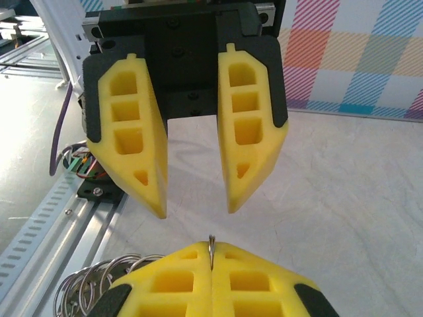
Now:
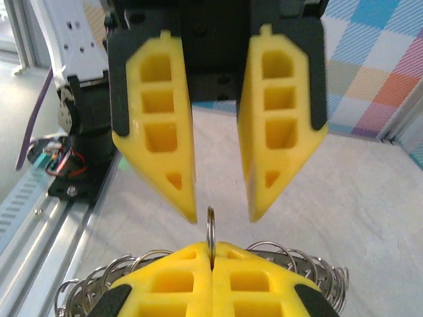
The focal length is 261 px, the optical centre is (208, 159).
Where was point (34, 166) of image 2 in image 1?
[68, 169]
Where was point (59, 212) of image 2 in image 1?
[87, 212]
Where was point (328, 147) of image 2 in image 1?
[372, 134]
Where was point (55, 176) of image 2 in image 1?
[85, 178]
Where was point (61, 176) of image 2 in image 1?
[89, 177]
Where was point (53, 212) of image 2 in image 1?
[81, 212]
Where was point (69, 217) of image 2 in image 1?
[94, 216]
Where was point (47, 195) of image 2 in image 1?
[77, 196]
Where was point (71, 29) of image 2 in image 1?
[80, 40]
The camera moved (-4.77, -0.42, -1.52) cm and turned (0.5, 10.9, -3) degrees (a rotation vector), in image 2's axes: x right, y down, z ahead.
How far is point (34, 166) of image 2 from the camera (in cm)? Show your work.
Match in image 1: (68, 169)
Lens distortion: small
Corrected for the turn = (68, 169) rotated by (-0.5, -10.9, 3) degrees = (-5, 163)
Disparity in x = -5 - 34 = -39 px
Pixels from centre = -5 - 208 = -213 px
Depth = (focal length * move right - pixels from centre * move ahead) / disparity = (261 * (-4.77) - (-213) * (-1.52)) / (-39) = (-1244.97 - 323.76) / (-39) = -1568.73 / (-39) = 40.2 cm
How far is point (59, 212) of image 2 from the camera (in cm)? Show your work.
Match in image 1: (87, 212)
Lens distortion: small
Corrected for the turn = (87, 212) rotated by (-0.5, -10.9, 3) degrees = (16, 212)
Disparity in x = 16 - 59 = -43 px
Pixels from centre = 16 - 208 = -192 px
Depth = (focal length * move right - pixels from centre * move ahead) / disparity = (261 * (-4.77) - (-192) * (-1.52)) / (-43) = (-1244.97 - 291.84) / (-43) = -1536.81 / (-43) = 35.7 cm
